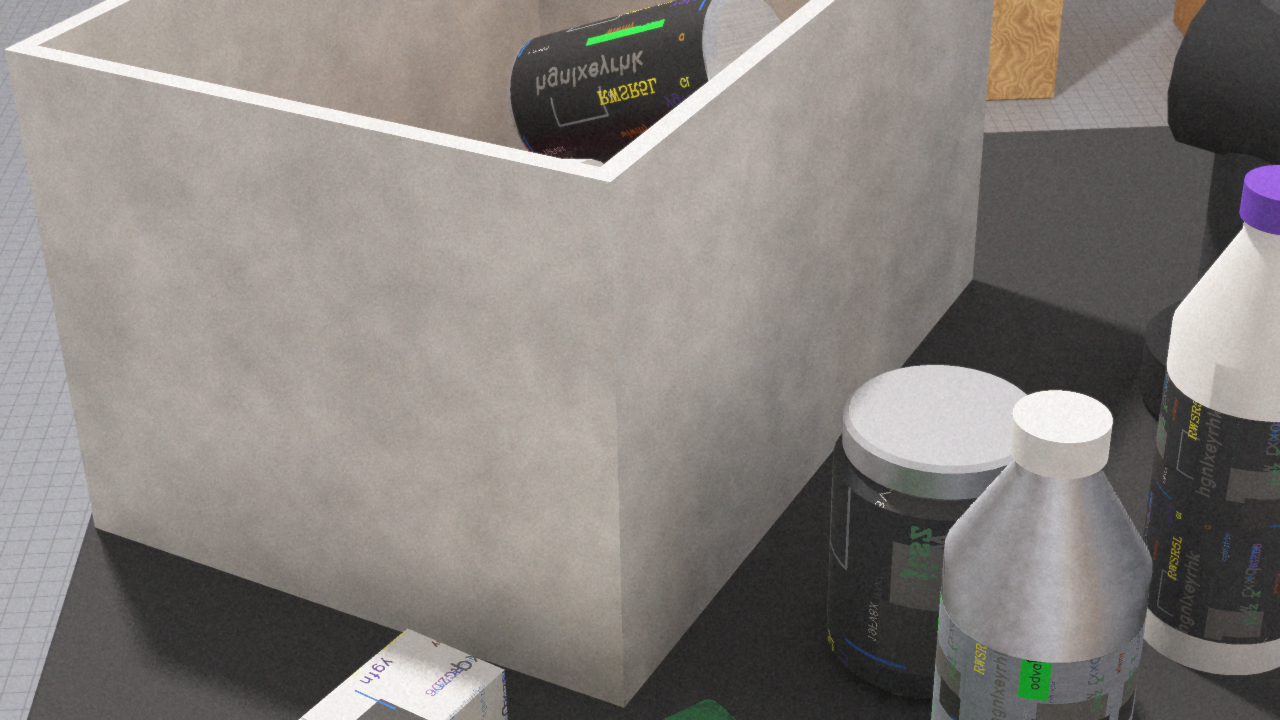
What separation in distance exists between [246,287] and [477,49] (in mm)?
325

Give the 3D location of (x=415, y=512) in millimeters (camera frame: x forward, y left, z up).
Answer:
(770, 86, -58)

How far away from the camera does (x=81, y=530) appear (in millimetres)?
2449

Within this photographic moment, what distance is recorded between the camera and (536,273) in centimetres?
68.5

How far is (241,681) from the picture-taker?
2.565ft

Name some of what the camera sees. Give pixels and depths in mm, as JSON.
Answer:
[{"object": "jar", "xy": [906, 511], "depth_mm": 719}, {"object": "can", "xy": [625, 73], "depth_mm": 899}]

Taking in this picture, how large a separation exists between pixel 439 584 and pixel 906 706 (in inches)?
7.27

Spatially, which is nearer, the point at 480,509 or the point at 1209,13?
the point at 480,509

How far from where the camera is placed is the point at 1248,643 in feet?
2.516

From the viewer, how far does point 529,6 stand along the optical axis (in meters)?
1.083

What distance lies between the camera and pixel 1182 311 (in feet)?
2.415

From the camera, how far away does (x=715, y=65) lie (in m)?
0.873

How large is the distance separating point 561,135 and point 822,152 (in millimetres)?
162

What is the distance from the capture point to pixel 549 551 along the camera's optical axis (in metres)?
0.745

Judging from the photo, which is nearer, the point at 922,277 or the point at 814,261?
the point at 814,261

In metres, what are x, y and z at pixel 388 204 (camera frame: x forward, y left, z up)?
(0.703, 0.088, 0.054)

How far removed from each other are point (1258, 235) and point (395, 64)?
0.445m

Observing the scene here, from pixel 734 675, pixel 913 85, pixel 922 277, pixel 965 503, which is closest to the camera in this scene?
pixel 965 503
